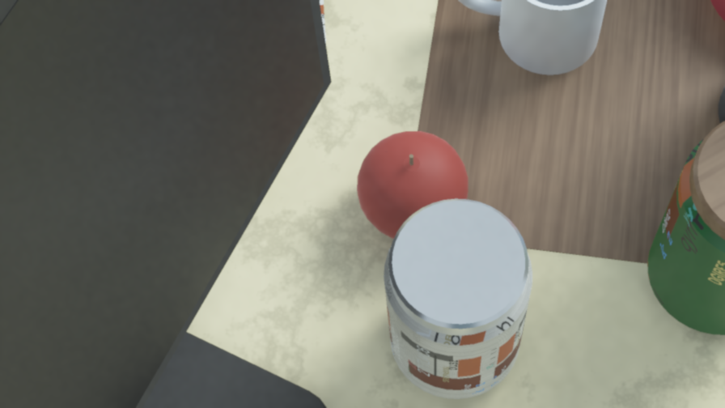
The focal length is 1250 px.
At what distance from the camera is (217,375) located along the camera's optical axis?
775mm

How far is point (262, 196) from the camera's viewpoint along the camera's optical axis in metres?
0.71

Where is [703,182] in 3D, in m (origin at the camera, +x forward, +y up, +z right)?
(0.664, 0.011, 0.182)

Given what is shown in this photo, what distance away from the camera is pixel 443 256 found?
0.67 m

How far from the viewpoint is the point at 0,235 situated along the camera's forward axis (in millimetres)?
451

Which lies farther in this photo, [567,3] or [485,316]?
[567,3]

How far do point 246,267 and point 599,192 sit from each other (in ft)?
0.78

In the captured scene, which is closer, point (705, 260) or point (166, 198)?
point (166, 198)

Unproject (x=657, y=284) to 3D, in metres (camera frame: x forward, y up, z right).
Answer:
(0.772, -0.050, 0.183)

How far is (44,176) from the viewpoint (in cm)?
46.4

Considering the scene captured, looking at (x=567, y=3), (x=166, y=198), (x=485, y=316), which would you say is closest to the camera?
(x=166, y=198)

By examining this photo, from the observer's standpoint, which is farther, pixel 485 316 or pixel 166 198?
pixel 485 316

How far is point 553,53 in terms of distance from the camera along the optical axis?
0.84 metres

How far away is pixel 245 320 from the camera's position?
31.46 inches

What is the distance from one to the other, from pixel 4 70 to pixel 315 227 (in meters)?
0.43

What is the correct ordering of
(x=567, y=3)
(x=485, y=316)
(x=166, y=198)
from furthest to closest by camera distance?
(x=567, y=3)
(x=485, y=316)
(x=166, y=198)

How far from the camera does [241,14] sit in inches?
22.63

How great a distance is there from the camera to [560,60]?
844 millimetres

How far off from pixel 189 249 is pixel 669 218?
0.28 metres

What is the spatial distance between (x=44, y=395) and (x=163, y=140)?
123 millimetres

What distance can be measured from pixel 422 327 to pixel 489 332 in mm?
36

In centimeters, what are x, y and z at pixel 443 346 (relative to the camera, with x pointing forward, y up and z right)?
(67.3, -7.7, 4.3)

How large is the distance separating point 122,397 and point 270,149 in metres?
0.16
